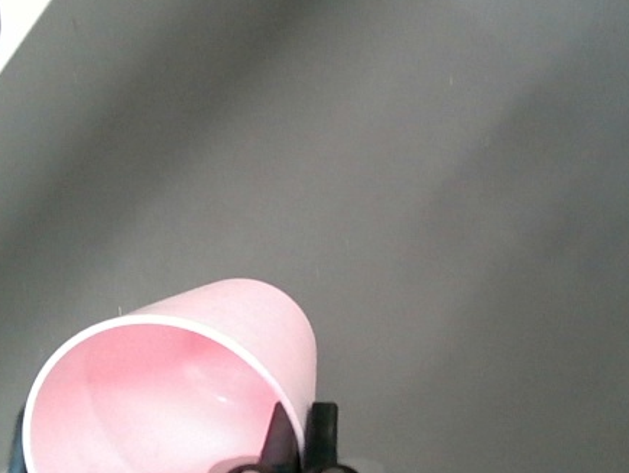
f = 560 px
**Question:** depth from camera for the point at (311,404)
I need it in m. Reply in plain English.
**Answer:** In camera coordinates, the point at (311,404) has a depth of 0.169 meters.

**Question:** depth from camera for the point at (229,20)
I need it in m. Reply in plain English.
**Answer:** In camera coordinates, the point at (229,20) has a depth of 0.535 meters.

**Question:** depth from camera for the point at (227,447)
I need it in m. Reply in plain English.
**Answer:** In camera coordinates, the point at (227,447) has a depth of 0.230 meters.

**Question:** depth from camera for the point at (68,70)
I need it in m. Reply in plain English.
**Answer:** In camera coordinates, the point at (68,70) has a depth of 0.557 meters.

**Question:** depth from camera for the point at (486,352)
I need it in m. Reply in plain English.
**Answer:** In camera coordinates, the point at (486,352) has a depth of 0.555 meters.

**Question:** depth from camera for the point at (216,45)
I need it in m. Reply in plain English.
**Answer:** In camera coordinates, the point at (216,45) has a depth of 0.539 meters.

